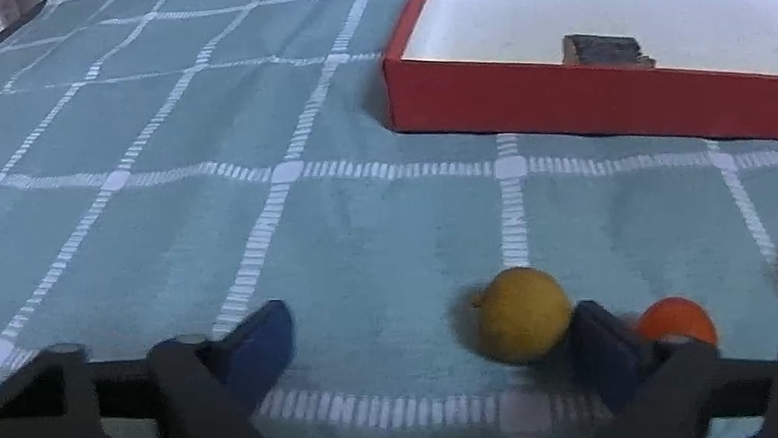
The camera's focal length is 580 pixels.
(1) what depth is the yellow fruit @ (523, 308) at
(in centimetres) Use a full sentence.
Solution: From where the picture was taken, the yellow fruit @ (523, 308) is about 14.1 cm away.
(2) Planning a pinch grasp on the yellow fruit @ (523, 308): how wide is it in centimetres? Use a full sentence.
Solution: The real-world width of the yellow fruit @ (523, 308) is close to 2.7 cm.
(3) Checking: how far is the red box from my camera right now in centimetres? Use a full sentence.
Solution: The distance between the camera and the red box comes out to 29.9 cm.
